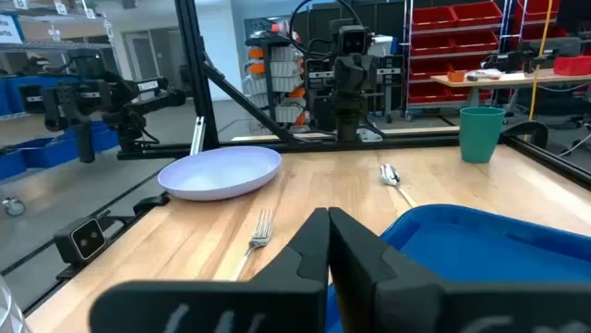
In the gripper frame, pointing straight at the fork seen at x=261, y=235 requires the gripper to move down.
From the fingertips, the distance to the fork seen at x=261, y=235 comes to 30 cm.
